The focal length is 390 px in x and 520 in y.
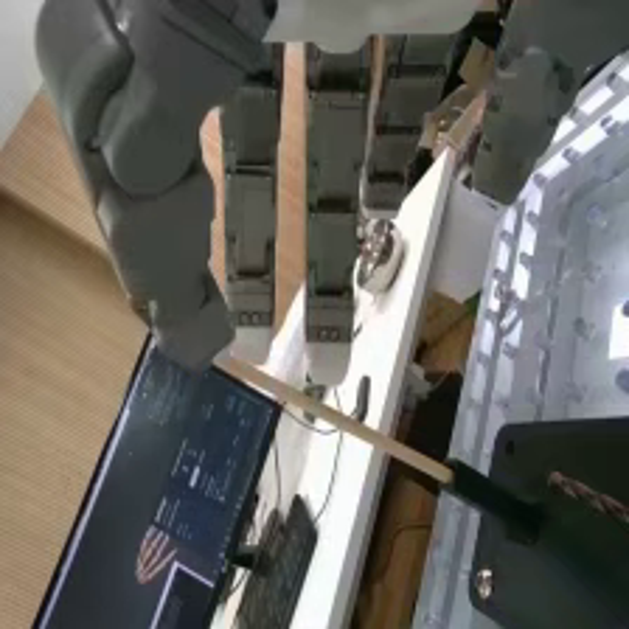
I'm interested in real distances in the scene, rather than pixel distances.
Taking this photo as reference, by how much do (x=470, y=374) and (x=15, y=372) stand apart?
9.026 feet

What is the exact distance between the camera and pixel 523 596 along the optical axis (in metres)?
0.157

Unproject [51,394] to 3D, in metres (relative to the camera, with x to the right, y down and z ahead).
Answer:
(-1.587, 0.366, 2.271)

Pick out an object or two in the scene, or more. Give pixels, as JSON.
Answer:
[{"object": "chopstick", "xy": [329, 411]}]

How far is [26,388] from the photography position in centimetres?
224.5

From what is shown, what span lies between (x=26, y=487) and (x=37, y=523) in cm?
16.8

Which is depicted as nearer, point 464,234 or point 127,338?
point 464,234

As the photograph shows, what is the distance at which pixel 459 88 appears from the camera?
216.2cm

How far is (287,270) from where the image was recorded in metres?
2.617

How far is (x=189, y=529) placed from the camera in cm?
79.0

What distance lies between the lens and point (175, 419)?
822 mm

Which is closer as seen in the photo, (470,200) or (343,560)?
(343,560)

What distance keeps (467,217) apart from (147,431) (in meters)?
0.713

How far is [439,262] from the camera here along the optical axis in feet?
2.141

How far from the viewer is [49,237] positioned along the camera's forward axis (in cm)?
241.1

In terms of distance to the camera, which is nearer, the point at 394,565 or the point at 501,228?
the point at 501,228

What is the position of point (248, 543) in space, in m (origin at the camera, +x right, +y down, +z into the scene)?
(-0.184, 0.457, 1.009)

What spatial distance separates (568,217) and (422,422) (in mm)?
753
